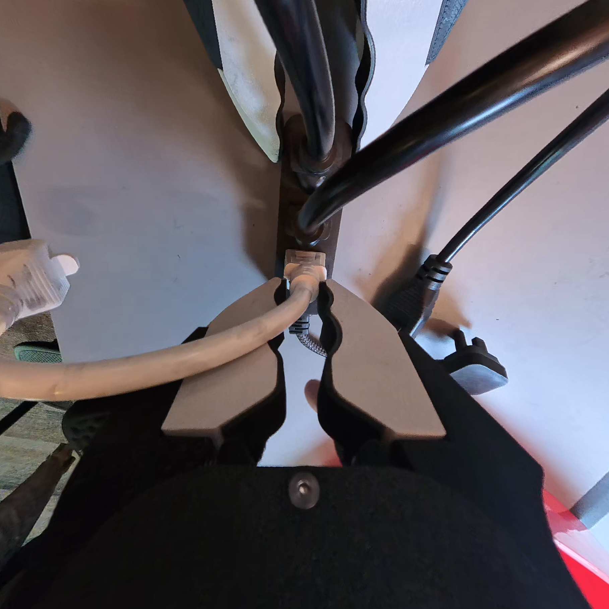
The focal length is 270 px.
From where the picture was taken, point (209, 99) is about 15.8 centimetres away.
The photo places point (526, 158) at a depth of 16.6 centimetres.
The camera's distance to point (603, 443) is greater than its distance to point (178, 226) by 8.2 centimetres.
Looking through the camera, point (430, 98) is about 15.4 centimetres away.
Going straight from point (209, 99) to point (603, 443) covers 45.8 centimetres.
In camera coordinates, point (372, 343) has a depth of 8.9 centimetres.
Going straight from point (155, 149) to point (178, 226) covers 4.8 centimetres.
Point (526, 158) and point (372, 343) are 17.4 centimetres apart.
